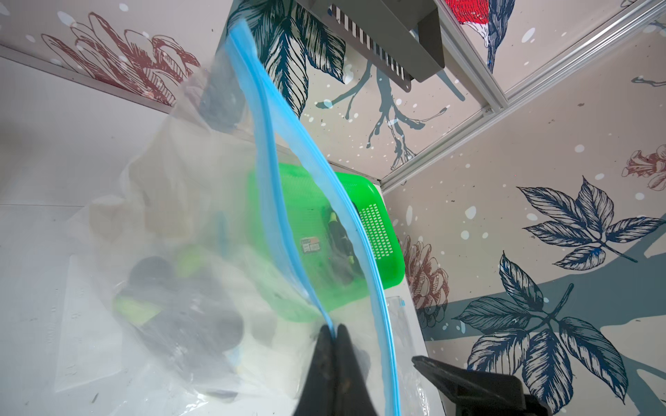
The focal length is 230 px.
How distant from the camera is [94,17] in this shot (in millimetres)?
352

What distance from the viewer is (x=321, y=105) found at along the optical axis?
57.5cm

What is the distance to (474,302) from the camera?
24.33 inches

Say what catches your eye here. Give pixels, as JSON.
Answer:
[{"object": "eggplant", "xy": [187, 309]}]

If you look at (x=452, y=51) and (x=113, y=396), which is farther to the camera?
(x=452, y=51)

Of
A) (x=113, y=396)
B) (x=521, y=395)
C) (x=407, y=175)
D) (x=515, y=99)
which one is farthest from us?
(x=407, y=175)

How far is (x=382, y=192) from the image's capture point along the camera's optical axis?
36.80 inches

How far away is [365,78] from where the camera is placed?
53.4 cm

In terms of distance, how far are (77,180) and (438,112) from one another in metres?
0.765

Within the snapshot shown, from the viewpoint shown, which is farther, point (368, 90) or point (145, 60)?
point (368, 90)

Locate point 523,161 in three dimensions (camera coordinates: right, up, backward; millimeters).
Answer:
(480, 98, -583)

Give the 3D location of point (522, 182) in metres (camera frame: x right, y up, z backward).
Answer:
(0.470, 0.049, -0.575)

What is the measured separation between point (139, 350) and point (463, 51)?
2.304 feet

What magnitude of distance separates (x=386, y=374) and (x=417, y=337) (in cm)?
62.7

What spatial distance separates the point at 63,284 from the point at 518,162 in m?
0.872

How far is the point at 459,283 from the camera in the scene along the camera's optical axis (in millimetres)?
656

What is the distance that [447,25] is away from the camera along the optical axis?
41.7 cm

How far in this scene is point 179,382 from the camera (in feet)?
0.973
